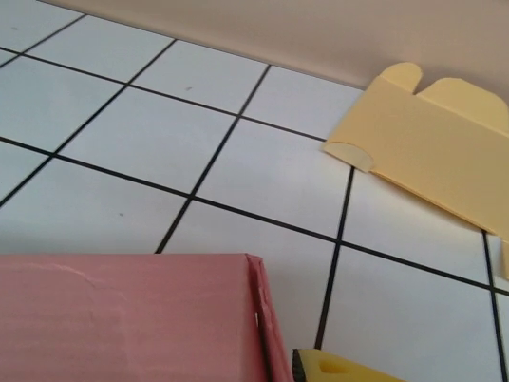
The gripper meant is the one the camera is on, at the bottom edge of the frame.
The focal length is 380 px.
tool tip to the pink sheet seen at (x=133, y=337) ... 1.4 inches
tool tip to the yellow cardboard seen at (x=442, y=142) ... 11.5 inches
